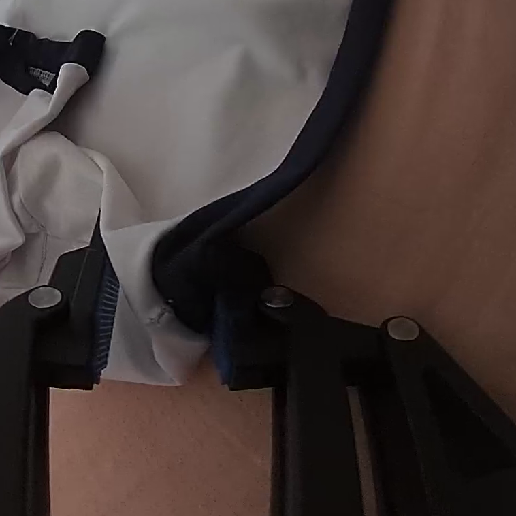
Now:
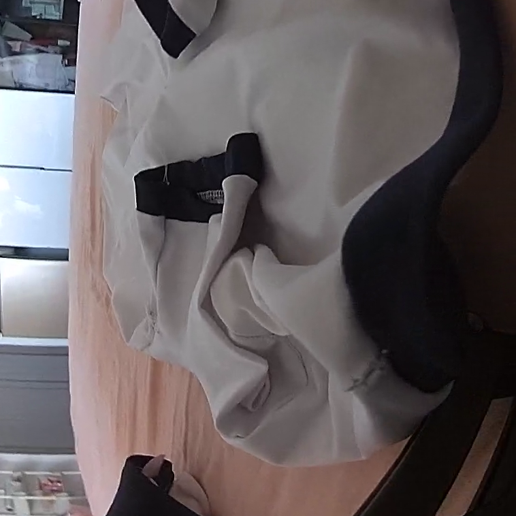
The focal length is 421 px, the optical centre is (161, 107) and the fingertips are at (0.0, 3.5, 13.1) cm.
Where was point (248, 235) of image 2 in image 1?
[59, 122]
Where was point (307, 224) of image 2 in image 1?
[124, 149]
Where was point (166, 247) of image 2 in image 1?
out of view
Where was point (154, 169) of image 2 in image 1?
[6, 27]
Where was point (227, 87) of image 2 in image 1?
[108, 9]
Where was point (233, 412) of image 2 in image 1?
out of view
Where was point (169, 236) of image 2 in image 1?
out of view
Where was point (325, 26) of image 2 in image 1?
[222, 17]
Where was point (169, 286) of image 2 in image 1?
out of view
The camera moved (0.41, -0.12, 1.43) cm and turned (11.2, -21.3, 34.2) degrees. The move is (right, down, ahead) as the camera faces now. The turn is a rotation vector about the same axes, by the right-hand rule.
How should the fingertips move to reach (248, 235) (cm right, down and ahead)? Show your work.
Match in image 1: (59, 122)
Lens distortion: too large to triangulate
Estimated depth: about 14.7 cm
Right of the camera: about 3.2 cm
Down from the camera: about 4.7 cm
Offset = (right, down, depth) - fingertips = (3.2, 4.7, 14.7) - (0.0, 3.5, 13.1) = (3.2, 1.2, 1.6) cm
If I closed now, would that point be between the fingertips? maybe
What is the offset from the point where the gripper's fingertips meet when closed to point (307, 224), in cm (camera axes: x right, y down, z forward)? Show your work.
Match in image 1: (124, 149)
Lens distortion: too large to triangulate
Estimated depth: about 12.1 cm
Right of the camera: about 4.5 cm
Down from the camera: about 3.6 cm
Offset = (right, down, depth) - fingertips = (4.5, 3.6, 12.1) - (0.0, 3.5, 13.1) = (4.5, 0.1, -1.0) cm
If I closed now, would that point be between the fingertips? maybe
